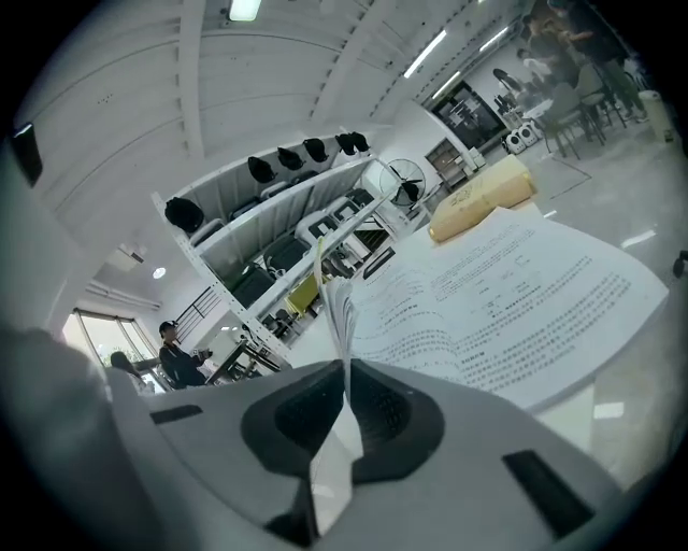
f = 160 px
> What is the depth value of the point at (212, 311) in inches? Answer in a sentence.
Along the camera's viewing axis, the point at (212, 311) is 194.4 inches out.
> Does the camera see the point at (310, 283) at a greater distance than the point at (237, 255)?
Yes.
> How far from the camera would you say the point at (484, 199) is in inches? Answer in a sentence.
Along the camera's viewing axis, the point at (484, 199) is 8.4 inches out.
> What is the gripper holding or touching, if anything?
The gripper has some paper pages of an open booklet between its fingers.
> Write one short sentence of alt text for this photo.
A fisheye view from a gripper over an open booklet of printed pages, with shelves and people in a bright room behind.
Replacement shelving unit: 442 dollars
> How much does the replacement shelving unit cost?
The replacement shelving unit costs 442 dollars.
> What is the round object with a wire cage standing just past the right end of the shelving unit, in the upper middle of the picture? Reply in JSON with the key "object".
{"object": "fan"}
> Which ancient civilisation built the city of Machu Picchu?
The Inca
